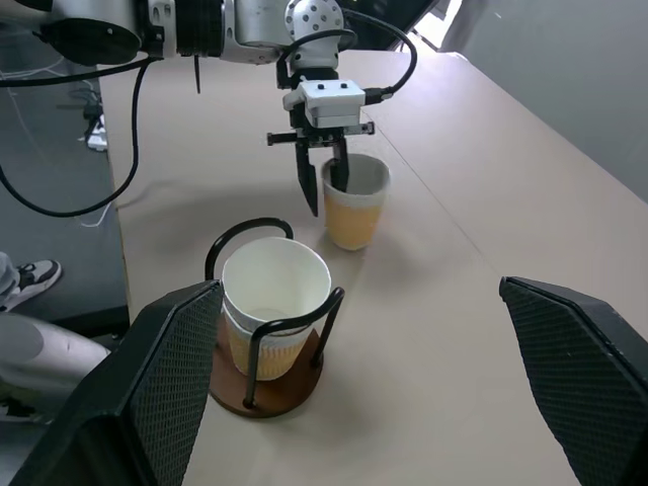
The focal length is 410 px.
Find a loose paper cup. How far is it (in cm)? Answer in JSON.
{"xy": [354, 200], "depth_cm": 39.4}
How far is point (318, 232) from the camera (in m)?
0.457
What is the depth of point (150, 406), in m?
0.063
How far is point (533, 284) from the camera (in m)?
0.093
